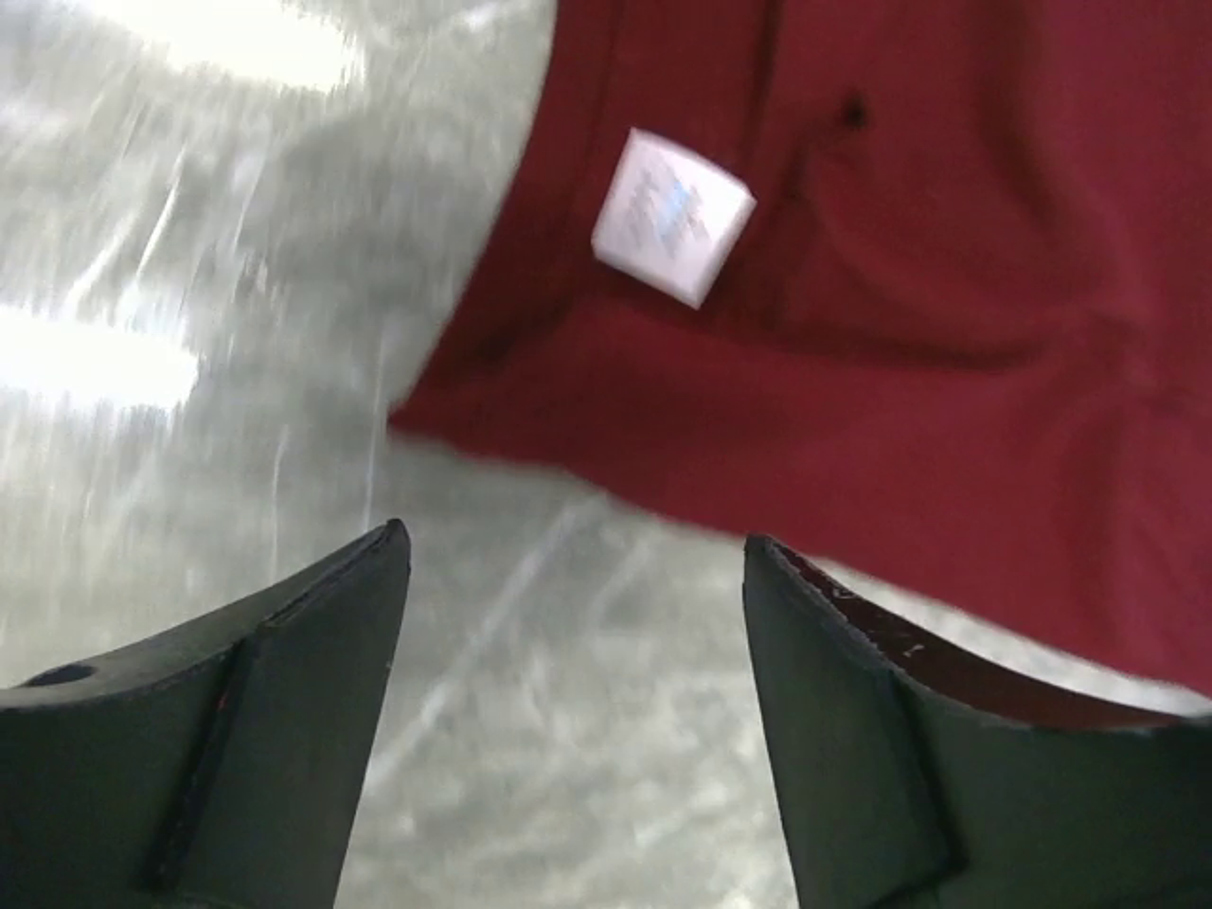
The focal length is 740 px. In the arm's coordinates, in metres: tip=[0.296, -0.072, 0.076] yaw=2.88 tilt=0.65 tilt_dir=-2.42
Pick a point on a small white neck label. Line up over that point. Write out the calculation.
Small white neck label: at (675, 213)
Spot straight below the gripper: (507, 466)
Gap right in the picture ~ 0.043 m
Gap up in the picture ~ 0.063 m
Picture right, in the arm's axes = (cos(yaw), sin(yaw)) = (cos(2.88), sin(2.88)) = (-0.966, 0.259)
Picture up, in the arm's axes = (-sin(yaw), cos(yaw)) = (-0.259, -0.966)
Move = gap right * picture right + gap up * picture up = 0.043 * (-0.966, 0.259) + 0.063 * (-0.259, -0.966) = (-0.058, -0.050) m
Target = tip + move = (0.296, -0.072) + (-0.058, -0.050) = (0.238, -0.122) m
Length of the move = sqrt((-0.058)**2 + (-0.050)**2) = 0.077 m
Lined up to begin with (within 0.02 m)? 0.077 >= 0.02, so no
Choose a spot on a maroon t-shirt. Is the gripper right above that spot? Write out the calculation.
Maroon t-shirt: at (1042, 491)
Spot straight below the gripper: (507, 466)
Gap right in the picture ~ 0.210 m
Gap up in the picture ~ -0.039 m
Picture right, in the arm's axes = (cos(yaw), sin(yaw)) = (cos(2.88), sin(2.88)) = (-0.966, 0.259)
Picture up, in the arm's axes = (-sin(yaw), cos(yaw)) = (-0.259, -0.966)
Move = gap right * picture right + gap up * picture up = 0.210 * (-0.966, 0.259) + (-0.039) * (-0.259, -0.966) = (-0.193, 0.092) m
Target = tip + move = (0.296, -0.072) + (-0.193, 0.092) = (0.103, 0.020) m
Length of the move = sqrt((-0.193)**2 + 0.092**2) = 0.214 m
Lined up (within 0.02 m)? 0.214 >= 0.02, so no
